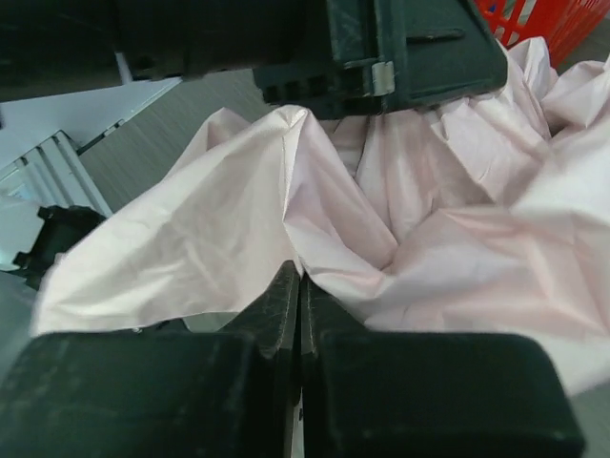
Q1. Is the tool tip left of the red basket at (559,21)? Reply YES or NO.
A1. YES

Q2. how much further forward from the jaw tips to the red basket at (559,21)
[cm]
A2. 26.2

